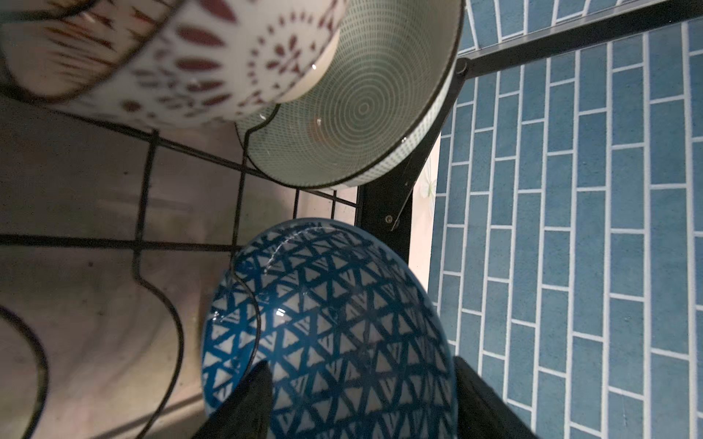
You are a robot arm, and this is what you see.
You're looking through the wrist camera. How would you move to aim straight at the brown-patterned bowl @ (211,69) (mm)? 30 millimeters left, 92 millimeters up
